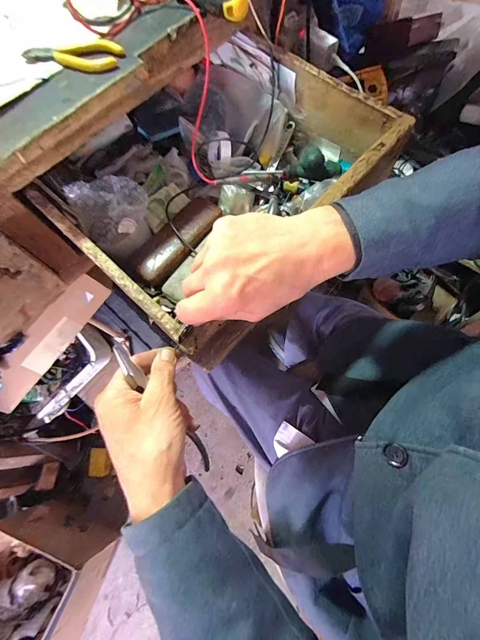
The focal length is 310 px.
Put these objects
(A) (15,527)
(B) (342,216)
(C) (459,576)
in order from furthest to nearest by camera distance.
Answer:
(A) (15,527) > (B) (342,216) > (C) (459,576)

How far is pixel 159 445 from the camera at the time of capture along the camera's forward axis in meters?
0.24

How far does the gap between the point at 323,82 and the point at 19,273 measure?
47.3cm

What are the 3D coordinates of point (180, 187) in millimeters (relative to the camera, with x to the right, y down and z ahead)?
(-92, -203, 471)

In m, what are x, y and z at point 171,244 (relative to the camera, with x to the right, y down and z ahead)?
(-0.095, -0.103, 0.423)

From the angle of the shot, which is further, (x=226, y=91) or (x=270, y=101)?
(x=226, y=91)

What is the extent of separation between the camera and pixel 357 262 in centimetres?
25.5

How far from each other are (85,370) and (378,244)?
2.407ft

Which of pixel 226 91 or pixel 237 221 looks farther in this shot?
pixel 226 91

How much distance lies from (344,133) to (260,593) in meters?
0.54

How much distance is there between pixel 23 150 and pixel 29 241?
0.15 m

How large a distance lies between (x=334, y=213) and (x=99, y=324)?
645 millimetres

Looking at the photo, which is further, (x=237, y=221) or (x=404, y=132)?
(x=404, y=132)

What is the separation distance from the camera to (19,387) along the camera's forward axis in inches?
26.62

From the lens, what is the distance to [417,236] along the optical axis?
0.845ft

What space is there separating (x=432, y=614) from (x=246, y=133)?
525 mm

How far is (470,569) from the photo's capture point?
175 millimetres

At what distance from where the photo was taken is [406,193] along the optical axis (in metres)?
0.26

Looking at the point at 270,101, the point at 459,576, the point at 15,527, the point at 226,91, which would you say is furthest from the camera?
the point at 15,527

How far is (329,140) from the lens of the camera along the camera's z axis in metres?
0.47

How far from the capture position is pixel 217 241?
0.815ft

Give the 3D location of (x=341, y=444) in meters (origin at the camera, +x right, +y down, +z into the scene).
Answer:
(0.126, 0.154, 0.380)

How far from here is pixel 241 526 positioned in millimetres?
880
